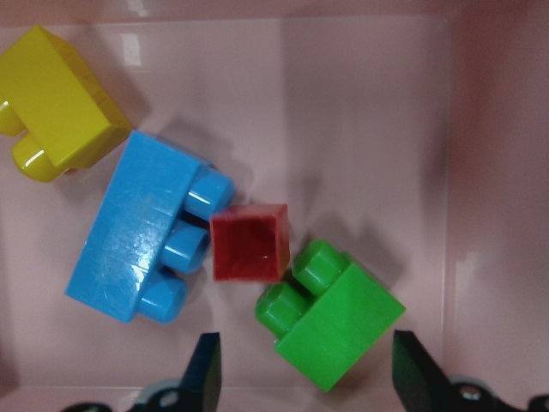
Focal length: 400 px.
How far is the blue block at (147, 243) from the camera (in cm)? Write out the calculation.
Actual size ≈ 9.4 cm
Edges: (116, 317), (187, 152)
Size in the image = √((187 - 116)² + (317 - 152)²) = 180 px
Distance = focal length · actual size / size in the image = 400 · 9.4 / 180 = 20.9 cm
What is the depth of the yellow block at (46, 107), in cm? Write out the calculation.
Actual size ≈ 5.6 cm
Edges: (10, 134), (92, 74)
Size in the image = √((92 - 10)² + (134 - 74)²) = 102 px
Distance = focal length · actual size / size in the image = 400 · 5.6 / 102 = 22.0 cm
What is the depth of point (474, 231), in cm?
20.9
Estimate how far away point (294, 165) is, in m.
0.233
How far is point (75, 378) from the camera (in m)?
0.250
